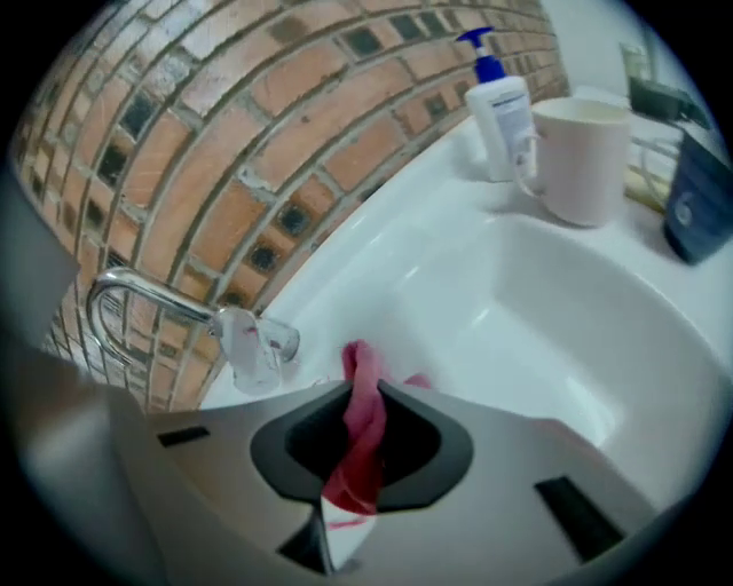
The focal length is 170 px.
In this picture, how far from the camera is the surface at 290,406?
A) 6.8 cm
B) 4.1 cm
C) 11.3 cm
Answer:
A)
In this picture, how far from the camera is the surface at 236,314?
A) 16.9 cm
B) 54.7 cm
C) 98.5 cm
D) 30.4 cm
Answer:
A)
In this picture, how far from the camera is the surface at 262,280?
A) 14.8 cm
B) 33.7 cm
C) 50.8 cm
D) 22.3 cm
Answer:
D)
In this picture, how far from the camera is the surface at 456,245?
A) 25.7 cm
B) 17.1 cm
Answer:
B)
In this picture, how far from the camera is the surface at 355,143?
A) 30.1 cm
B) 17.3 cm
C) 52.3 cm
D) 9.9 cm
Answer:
B)
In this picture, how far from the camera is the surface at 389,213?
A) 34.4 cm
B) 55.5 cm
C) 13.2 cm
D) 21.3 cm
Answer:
D)
